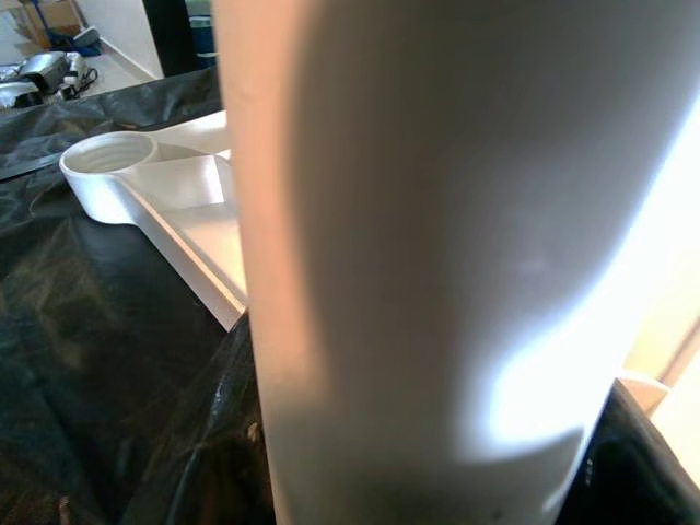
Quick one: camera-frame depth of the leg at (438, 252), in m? 0.049
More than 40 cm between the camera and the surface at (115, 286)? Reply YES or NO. NO
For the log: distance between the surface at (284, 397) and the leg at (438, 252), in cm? 2.9
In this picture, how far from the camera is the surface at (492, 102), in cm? 4.2
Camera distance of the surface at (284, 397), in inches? 2.3
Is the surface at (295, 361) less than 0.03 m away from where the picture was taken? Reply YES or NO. NO
